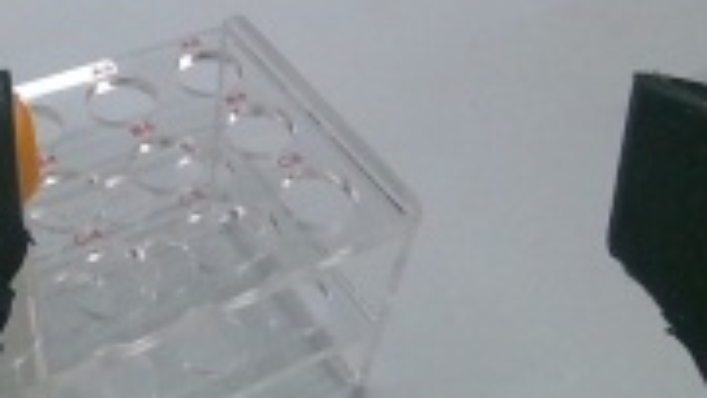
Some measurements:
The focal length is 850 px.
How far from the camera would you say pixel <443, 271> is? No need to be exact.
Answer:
11in
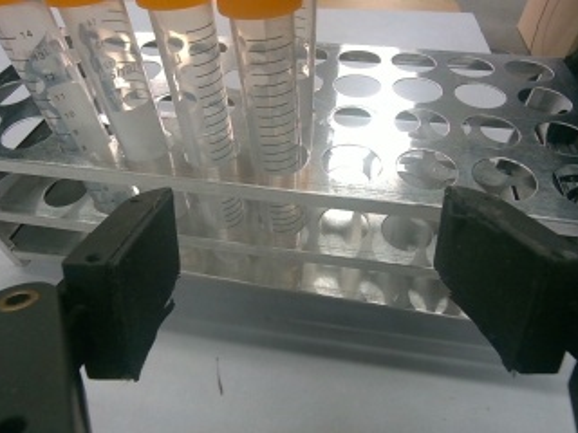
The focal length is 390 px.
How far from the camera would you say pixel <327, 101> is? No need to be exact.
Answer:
6in
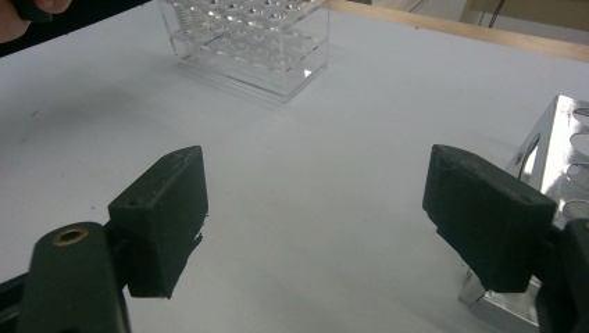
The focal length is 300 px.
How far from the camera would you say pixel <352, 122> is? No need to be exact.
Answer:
11in
